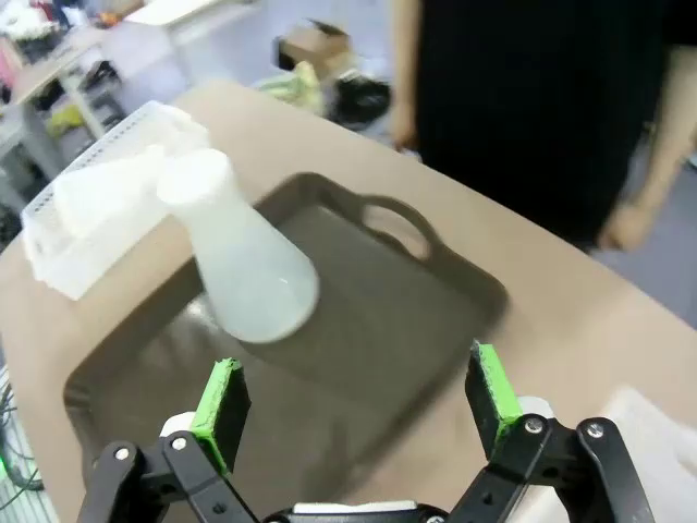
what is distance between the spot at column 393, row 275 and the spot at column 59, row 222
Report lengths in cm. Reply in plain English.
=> The Euclidean distance from the spot at column 393, row 275 to the spot at column 59, row 222 measures 54.3 cm.
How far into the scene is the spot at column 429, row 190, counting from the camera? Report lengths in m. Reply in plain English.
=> The camera sees the spot at column 429, row 190 at a depth of 0.437 m.
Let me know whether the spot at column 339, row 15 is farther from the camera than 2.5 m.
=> nope
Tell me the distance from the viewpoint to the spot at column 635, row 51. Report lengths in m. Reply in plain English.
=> The spot at column 635, row 51 appears at a camera distance of 0.280 m.
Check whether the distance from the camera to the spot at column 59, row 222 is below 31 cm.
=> nope
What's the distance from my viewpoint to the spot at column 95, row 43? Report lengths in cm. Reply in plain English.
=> The depth of the spot at column 95, row 43 is 139.9 cm.
